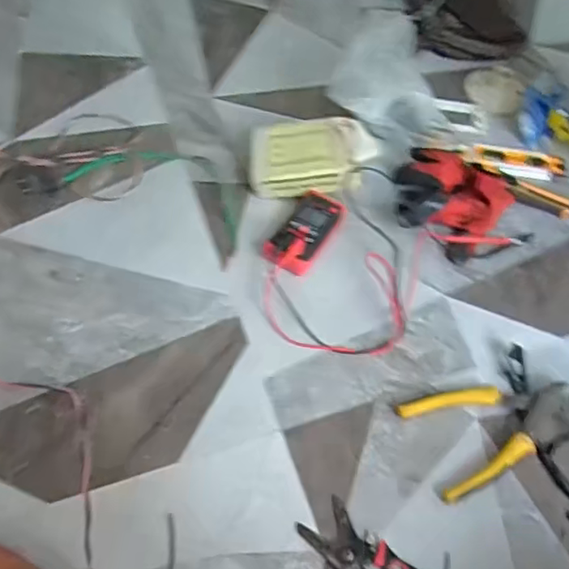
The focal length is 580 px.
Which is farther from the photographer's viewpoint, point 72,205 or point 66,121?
point 66,121

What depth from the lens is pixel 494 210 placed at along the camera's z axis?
2.493 ft

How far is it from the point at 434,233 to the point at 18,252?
0.53 metres

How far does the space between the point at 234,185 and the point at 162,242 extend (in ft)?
0.43

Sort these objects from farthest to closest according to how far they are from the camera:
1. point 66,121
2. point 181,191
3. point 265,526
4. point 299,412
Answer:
point 66,121
point 181,191
point 299,412
point 265,526

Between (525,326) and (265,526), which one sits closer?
(265,526)

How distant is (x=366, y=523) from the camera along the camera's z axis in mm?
563

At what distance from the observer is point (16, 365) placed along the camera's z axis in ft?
2.06

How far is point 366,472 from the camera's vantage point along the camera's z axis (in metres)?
0.59

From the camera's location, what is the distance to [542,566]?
1.823 ft

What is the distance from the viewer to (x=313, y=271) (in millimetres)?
713

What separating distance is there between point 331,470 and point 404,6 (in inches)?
32.20

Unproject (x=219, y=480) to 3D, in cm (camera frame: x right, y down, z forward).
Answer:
(-6.5, 19.6, 58.1)

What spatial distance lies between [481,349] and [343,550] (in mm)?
282

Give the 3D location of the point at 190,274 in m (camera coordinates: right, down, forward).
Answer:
(-0.116, -0.012, 0.713)

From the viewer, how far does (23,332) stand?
2.132ft

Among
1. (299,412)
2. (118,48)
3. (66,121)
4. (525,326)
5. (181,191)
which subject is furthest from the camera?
(118,48)

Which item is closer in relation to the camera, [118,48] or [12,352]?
[12,352]

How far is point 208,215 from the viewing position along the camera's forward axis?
2.499 ft

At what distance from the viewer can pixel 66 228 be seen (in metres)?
0.74

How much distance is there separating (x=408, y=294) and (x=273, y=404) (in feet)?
0.72

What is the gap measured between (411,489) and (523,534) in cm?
11.4

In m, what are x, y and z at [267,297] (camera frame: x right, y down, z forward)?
(-0.021, 0.015, 0.692)
